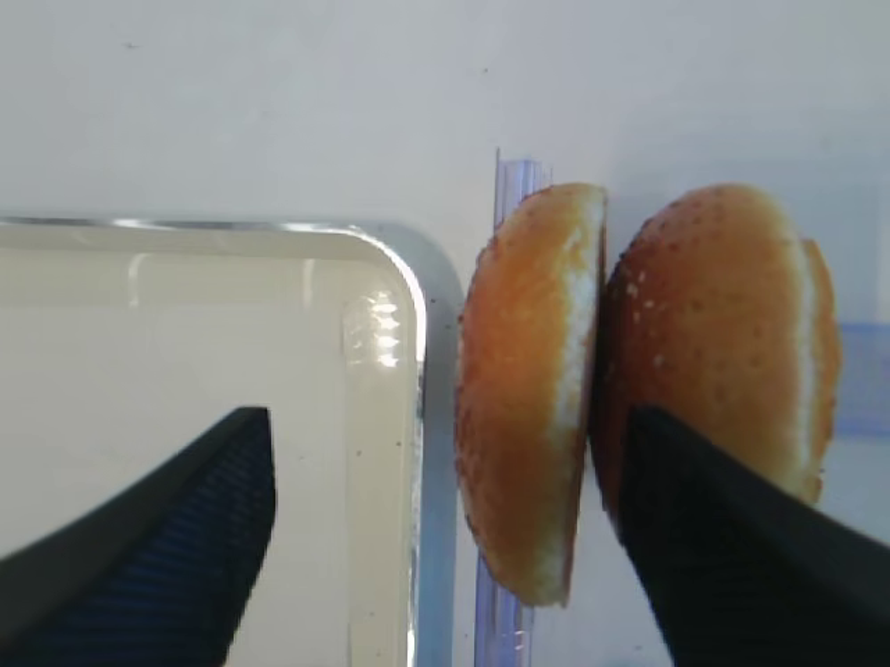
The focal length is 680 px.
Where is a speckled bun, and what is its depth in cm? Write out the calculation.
Pixel: (716, 335)
Edge pixels: (611, 337), (840, 357)
Apparent size = √((840 − 611)² + (357 − 337)²) = 230 px
Actual size ≈ 4.3 cm
Depth = focal length × actual size / apparent size = 680 × 4.3 / 230 = 12.7 cm
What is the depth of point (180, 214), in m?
0.24
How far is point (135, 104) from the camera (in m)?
0.24
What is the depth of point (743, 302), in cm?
12.3
